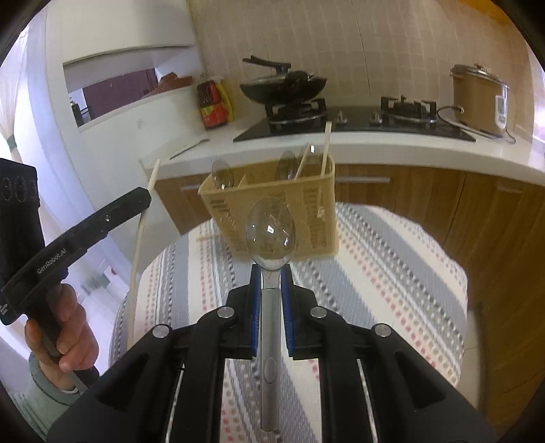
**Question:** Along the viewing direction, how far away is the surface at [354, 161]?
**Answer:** It's about 42.7 cm away.

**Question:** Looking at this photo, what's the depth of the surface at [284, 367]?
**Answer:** Close to 20.6 cm.

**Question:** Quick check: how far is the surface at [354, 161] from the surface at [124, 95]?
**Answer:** roughly 161.3 cm

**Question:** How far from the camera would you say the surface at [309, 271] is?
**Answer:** The camera is 31.0 cm from the surface at [309, 271].

